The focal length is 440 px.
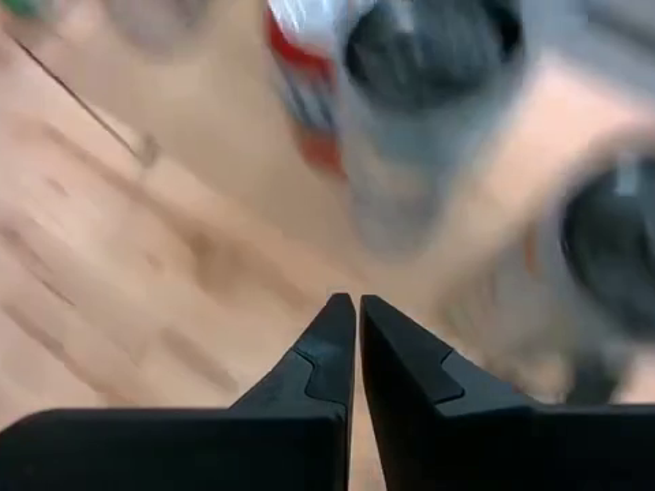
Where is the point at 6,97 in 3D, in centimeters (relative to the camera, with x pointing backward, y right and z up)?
(-49.1, -36.2, 16.7)

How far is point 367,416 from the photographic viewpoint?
1.256ft

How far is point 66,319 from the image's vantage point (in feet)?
1.38

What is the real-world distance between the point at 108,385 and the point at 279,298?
17.5cm

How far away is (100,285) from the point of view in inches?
16.84

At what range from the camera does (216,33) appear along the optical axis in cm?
31.7

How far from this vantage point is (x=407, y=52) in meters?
0.13

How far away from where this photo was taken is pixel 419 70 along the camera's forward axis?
0.417 ft

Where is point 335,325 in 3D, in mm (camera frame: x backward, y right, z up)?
(-85, 1, -15)

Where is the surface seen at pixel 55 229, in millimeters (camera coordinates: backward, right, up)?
(-445, -276, 16)

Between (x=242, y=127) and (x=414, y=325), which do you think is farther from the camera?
(x=242, y=127)

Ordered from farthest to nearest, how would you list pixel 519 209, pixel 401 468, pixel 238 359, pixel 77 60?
pixel 238 359, pixel 77 60, pixel 519 209, pixel 401 468

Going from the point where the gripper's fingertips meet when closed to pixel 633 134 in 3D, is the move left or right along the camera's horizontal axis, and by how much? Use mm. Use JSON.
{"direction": "right", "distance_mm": 185}

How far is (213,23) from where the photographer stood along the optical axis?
319 mm

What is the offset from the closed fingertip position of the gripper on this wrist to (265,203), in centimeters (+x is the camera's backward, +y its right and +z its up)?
(-17.4, -4.9, 4.4)

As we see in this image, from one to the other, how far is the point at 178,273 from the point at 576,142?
348 millimetres

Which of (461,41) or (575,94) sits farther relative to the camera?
(575,94)

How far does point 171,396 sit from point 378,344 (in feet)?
1.20

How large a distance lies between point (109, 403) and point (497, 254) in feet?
1.16

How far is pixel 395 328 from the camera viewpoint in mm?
84

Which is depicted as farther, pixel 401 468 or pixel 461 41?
pixel 461 41

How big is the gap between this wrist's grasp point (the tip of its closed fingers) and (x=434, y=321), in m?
0.16

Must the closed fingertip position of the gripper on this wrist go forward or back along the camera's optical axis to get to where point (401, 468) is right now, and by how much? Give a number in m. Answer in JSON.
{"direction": "back", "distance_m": 0.037}

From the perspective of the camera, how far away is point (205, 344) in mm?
407

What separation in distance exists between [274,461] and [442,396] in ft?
0.11

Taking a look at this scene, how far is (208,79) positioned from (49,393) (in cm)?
32.1

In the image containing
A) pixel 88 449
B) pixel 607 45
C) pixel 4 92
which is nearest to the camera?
pixel 88 449
